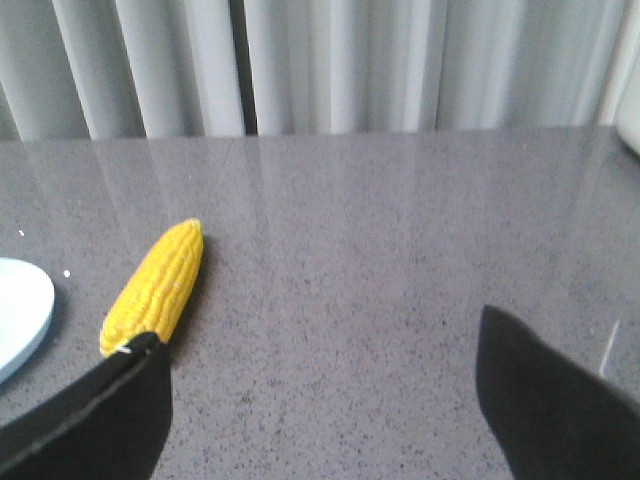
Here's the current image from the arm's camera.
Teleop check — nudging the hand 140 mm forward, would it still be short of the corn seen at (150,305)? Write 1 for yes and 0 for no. 1
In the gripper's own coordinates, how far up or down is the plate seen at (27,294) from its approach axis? down by 0.137 m
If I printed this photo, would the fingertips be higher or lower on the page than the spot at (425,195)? lower
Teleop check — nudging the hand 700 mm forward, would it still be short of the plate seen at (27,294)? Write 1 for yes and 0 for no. 0
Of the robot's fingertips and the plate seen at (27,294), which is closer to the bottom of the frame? the robot's fingertips
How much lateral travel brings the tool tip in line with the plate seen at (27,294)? left by 0.260 m
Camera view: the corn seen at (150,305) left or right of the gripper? left
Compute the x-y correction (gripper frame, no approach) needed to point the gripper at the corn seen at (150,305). left by 0.127 m and down by 0.110 m
